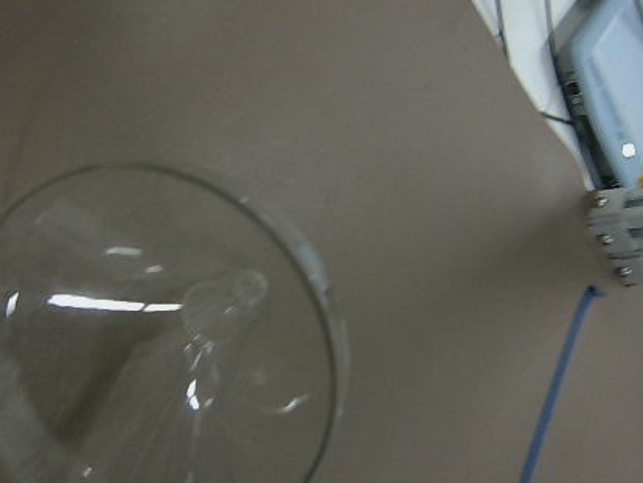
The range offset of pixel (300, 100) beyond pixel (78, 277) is 84 millimeters.
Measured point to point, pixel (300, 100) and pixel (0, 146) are 140 millimeters apart.
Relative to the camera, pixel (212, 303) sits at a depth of 277 millimeters.
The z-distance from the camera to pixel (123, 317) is 252 millimeters.
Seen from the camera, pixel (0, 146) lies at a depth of 229 millimeters.
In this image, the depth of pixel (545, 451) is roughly 436 millimeters.
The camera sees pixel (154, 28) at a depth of 275 millimeters.
